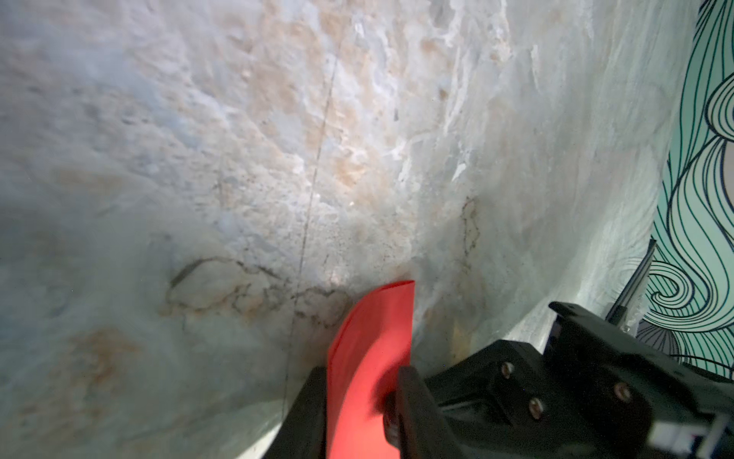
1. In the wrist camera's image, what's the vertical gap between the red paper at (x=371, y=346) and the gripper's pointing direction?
Offset is 8 millimetres up.
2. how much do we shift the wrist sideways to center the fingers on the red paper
3 millimetres right, roughly.
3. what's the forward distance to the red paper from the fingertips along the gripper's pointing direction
The red paper is 7 millimetres ahead.
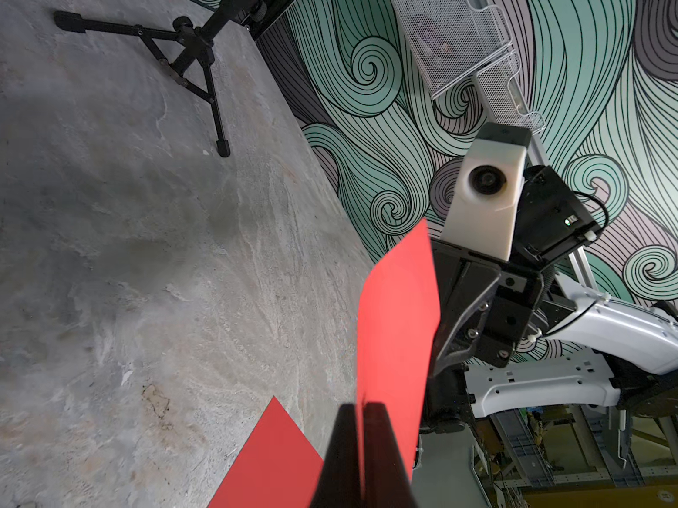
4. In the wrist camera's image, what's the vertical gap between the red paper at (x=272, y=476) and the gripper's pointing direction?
Offset is 245 millimetres down.
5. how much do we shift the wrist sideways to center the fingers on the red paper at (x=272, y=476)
93 millimetres left, roughly.
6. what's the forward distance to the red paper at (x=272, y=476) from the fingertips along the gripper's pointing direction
The red paper at (x=272, y=476) is 111 millimetres ahead.
